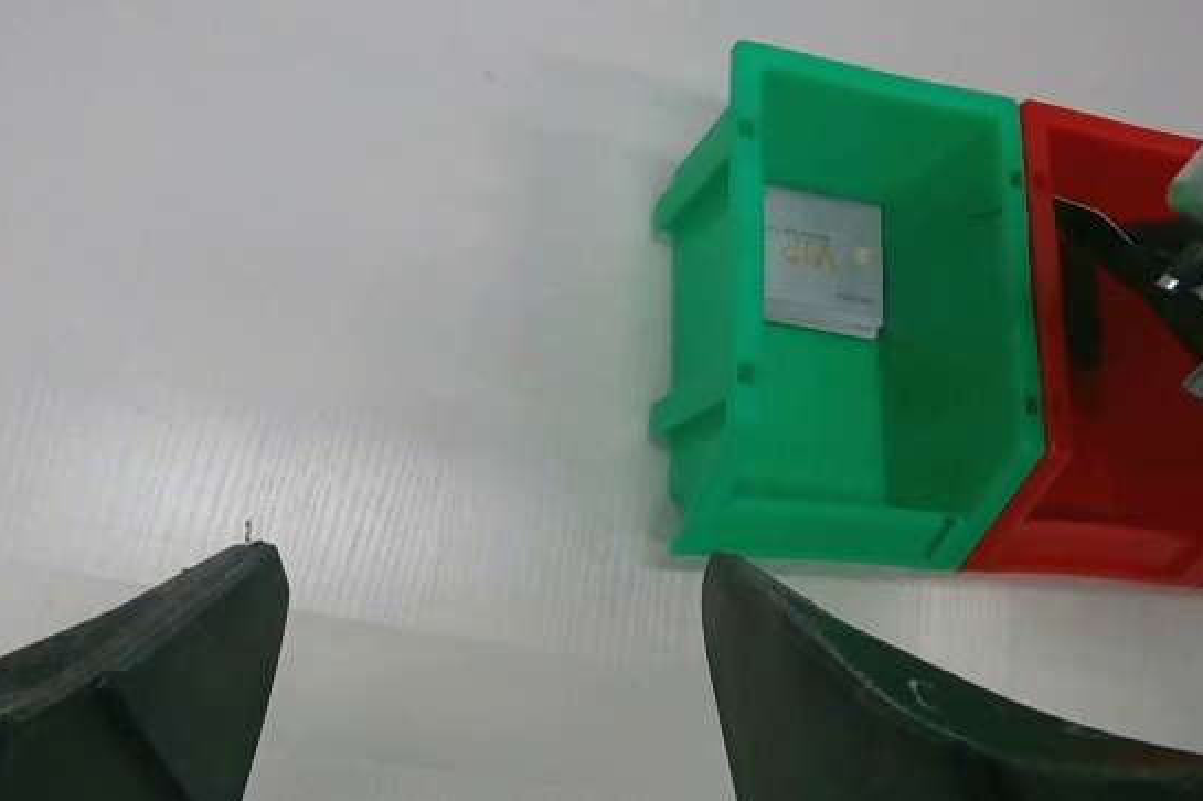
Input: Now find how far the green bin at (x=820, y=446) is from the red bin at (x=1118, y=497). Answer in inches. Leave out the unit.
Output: 6.0
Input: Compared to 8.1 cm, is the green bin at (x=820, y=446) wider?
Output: Yes
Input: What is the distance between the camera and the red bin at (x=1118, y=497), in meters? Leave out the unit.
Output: 0.395
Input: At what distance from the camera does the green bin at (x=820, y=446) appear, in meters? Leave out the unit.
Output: 0.368
